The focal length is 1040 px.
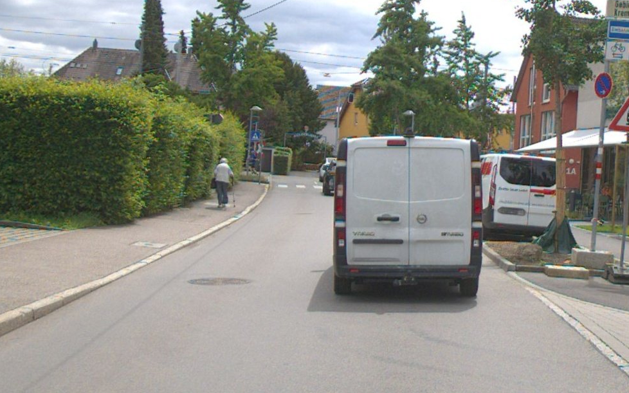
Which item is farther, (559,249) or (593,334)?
(559,249)

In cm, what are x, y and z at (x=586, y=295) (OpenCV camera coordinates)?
(361, 126, 1353)

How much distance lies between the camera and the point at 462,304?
12.3m

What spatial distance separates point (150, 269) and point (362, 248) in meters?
4.73

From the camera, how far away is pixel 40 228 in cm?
2007

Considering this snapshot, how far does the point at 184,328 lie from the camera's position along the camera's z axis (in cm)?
1063

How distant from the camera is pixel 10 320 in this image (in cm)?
1035

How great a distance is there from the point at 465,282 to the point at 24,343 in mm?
5552

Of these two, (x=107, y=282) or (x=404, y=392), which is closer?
(x=404, y=392)

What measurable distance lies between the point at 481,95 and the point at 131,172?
55.1 metres

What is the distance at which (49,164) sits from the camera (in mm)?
21360

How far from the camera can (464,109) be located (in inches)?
2935

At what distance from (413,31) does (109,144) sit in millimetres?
46071

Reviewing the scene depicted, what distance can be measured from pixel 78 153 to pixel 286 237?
459cm

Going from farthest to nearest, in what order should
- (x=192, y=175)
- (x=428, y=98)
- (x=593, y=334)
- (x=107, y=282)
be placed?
(x=428, y=98)
(x=192, y=175)
(x=107, y=282)
(x=593, y=334)

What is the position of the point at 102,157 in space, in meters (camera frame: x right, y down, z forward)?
(-4.27, -0.76, 21.76)

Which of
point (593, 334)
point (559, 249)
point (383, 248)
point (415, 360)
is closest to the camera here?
point (415, 360)

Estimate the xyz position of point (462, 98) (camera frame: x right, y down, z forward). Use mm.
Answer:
(9165, -5840, 63961)

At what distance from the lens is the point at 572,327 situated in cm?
1055

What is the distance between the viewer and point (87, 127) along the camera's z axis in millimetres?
21501

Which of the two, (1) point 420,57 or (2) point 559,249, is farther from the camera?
(1) point 420,57

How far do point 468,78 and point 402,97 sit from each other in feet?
62.6

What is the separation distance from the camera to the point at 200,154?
109 feet
